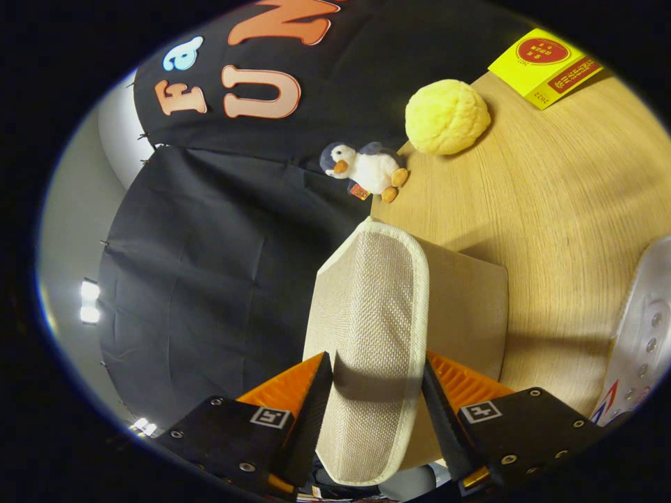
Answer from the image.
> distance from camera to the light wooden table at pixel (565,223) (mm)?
134 millimeters
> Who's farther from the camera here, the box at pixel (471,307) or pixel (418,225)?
Pixel (418,225)
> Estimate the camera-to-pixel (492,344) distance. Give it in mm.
158 millimeters
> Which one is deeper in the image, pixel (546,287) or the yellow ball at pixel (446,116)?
The yellow ball at pixel (446,116)
